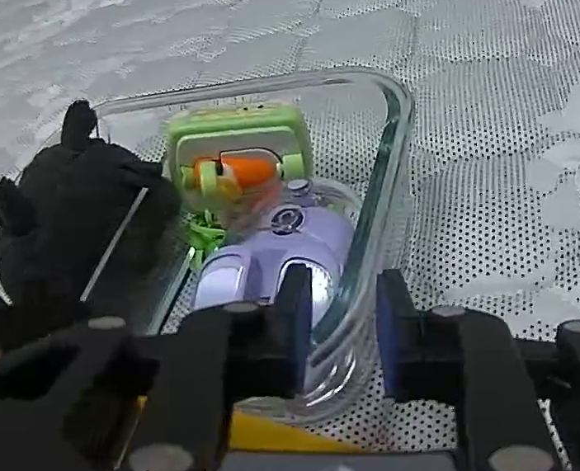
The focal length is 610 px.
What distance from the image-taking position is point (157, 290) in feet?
0.856

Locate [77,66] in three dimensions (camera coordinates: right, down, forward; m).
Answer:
(-0.178, -0.134, 0.474)

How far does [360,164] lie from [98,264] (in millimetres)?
122

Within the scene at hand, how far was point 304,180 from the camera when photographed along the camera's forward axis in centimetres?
24.3

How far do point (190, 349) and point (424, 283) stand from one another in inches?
5.89

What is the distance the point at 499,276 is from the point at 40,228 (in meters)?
0.179

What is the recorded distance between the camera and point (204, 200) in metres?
0.251

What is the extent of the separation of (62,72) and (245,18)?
0.171 metres

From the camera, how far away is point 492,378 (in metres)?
0.078

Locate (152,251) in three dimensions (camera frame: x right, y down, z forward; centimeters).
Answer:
(-5.8, 0.8, 25.8)

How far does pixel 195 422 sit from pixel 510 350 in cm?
4.6

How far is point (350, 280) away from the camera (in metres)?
0.165

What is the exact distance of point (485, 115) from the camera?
0.270 meters

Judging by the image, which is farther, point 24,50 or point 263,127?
point 24,50

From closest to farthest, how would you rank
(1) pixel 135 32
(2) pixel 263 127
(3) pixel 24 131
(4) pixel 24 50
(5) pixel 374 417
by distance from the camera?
(5) pixel 374 417
(2) pixel 263 127
(3) pixel 24 131
(1) pixel 135 32
(4) pixel 24 50

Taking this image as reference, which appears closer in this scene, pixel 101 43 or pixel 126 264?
pixel 126 264

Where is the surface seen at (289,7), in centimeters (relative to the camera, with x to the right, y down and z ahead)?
(-0.2, -15.8, 40.9)

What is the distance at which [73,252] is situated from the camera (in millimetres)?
234

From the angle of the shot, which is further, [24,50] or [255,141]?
[24,50]

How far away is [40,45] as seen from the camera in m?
0.543

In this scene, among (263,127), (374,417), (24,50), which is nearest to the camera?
(374,417)

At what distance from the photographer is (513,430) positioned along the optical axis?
0.065m

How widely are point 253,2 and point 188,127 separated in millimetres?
237
